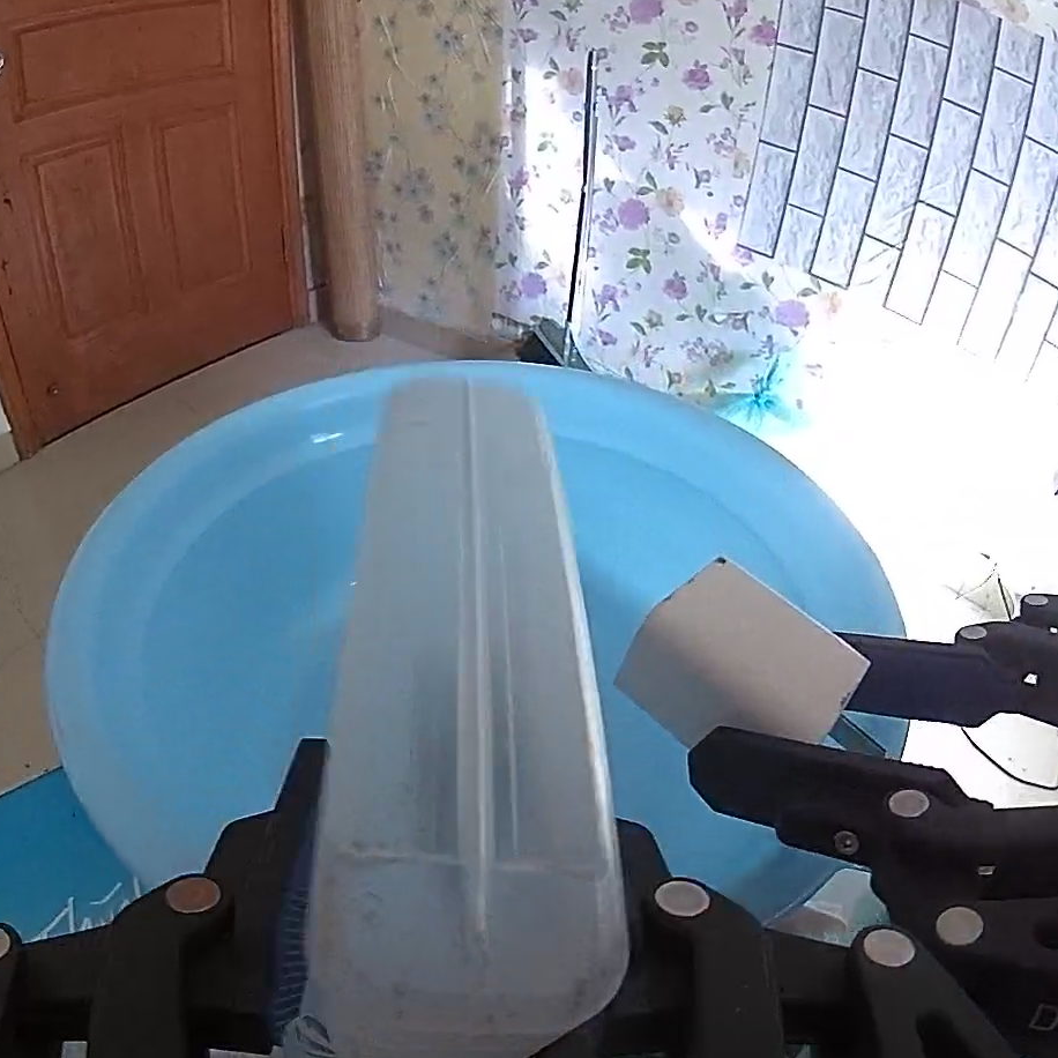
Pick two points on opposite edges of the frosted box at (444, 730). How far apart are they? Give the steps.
Actual size ~ 3.6 cm
Edges: (328, 729), (603, 733)
Apparent size = sqrt((603 - 328)**2 + (733 - 729)**2) = 275 px
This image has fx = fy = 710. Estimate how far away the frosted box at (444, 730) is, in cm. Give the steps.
Distance from the camera = focal length * actual size / apparent size = 710 * 3.6 / 275 = 9.3 cm
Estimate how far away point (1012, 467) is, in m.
0.929
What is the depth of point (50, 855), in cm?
21.9
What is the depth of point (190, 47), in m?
1.187
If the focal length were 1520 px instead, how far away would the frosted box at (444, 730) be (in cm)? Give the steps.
Distance from the camera = focal length * actual size / apparent size = 1520 * 3.6 / 275 = 19.9 cm
